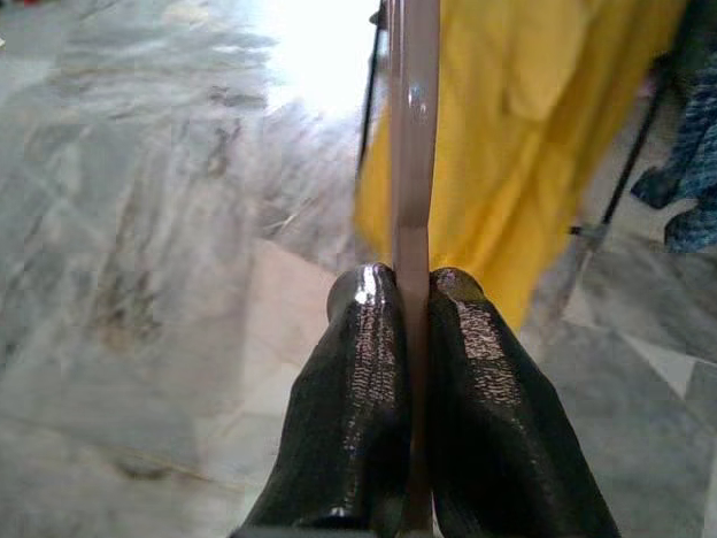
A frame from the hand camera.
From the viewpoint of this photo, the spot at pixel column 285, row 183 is 109.1 cm away.
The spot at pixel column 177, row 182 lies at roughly 107.6 cm from the camera.
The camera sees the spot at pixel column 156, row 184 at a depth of 106.9 cm.
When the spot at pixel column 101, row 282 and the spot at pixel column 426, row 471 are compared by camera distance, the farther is the spot at pixel column 101, row 282.
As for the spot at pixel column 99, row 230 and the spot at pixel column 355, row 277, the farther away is the spot at pixel column 99, row 230.
